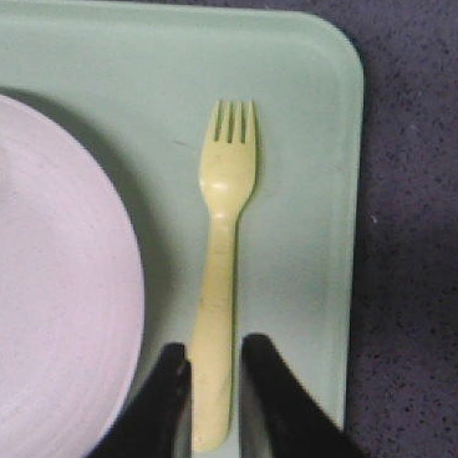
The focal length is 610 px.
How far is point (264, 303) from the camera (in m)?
0.278
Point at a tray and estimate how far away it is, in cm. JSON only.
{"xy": [131, 76], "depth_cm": 29.9}
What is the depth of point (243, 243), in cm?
28.3
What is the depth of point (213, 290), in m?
0.277
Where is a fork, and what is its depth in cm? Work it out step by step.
Location: (228, 169)
Edge pixels: (212, 449), (231, 102)
Size in the image = sqrt((231 - 212)**2 + (449 - 102)**2) = 348 px
True size ~ 15.8 cm
Depth = focal length * true size / size in the image = 610 * 15.8 / 348 = 27.7 cm
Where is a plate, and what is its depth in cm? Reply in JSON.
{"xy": [45, 331], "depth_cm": 27.8}
